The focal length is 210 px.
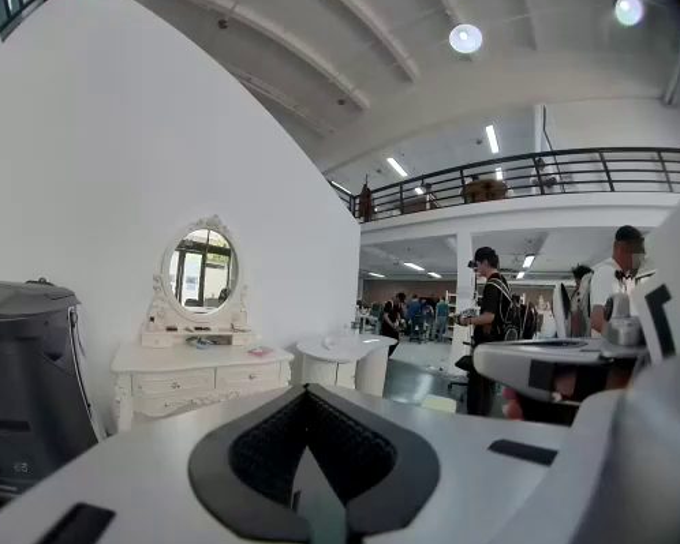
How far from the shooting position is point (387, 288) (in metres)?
6.346

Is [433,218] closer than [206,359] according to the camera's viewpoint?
No

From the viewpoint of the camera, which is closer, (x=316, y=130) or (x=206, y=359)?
(x=206, y=359)

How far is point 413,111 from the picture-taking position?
4.047 meters

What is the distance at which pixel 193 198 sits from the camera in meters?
1.074

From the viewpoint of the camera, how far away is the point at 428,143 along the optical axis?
16.070ft

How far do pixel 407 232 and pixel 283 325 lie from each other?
11.069 ft

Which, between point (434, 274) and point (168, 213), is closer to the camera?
point (168, 213)

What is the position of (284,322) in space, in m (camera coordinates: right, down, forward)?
(-0.455, 0.422, 1.634)

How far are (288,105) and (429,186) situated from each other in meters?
3.760

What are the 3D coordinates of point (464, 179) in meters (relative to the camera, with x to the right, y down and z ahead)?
(2.381, -1.746, 3.551)

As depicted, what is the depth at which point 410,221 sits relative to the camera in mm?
4032

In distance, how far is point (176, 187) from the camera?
98.5 centimetres

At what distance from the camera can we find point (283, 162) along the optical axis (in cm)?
166.1

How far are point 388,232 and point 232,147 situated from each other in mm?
3656

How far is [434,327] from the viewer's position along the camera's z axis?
5.725 metres

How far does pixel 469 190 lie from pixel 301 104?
4321 millimetres
